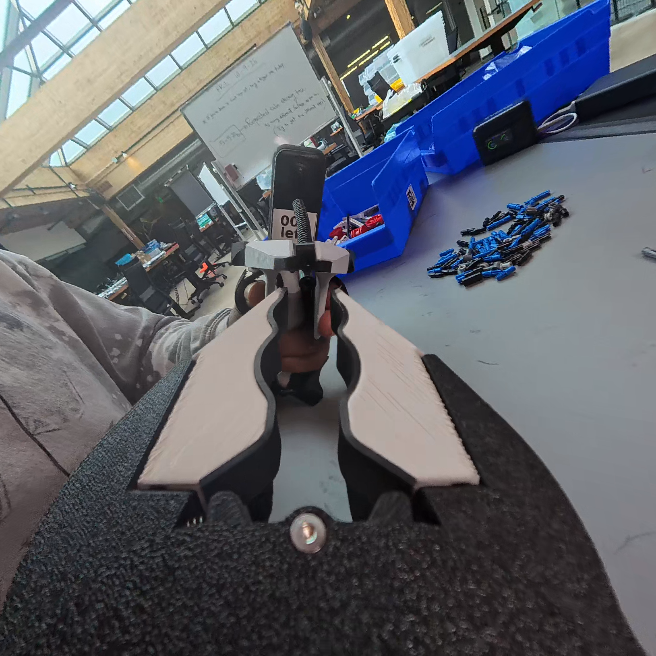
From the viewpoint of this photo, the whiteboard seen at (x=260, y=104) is 215 cm away.
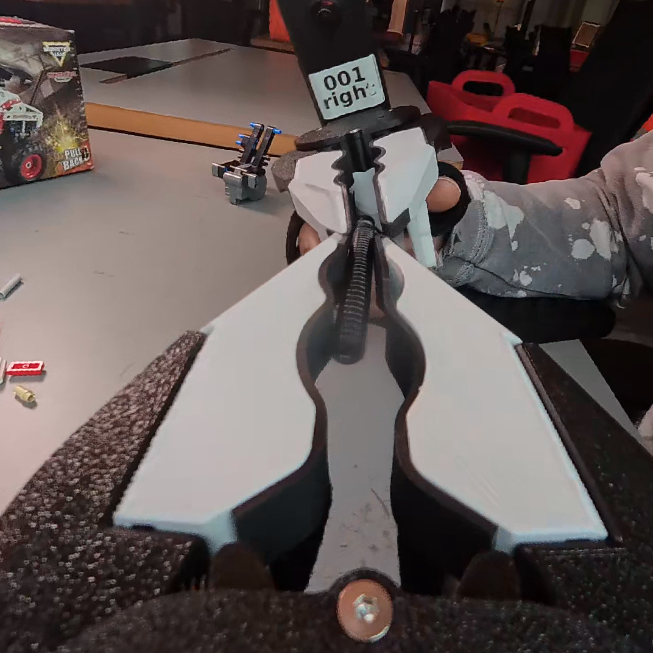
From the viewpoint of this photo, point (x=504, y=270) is 38 cm away.
